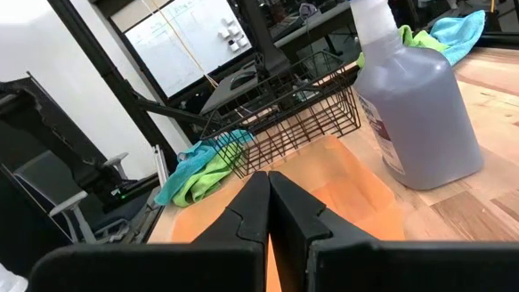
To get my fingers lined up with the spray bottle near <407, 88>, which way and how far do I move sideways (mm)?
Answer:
right by 137 mm
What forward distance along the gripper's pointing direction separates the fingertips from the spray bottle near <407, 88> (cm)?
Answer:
16 cm
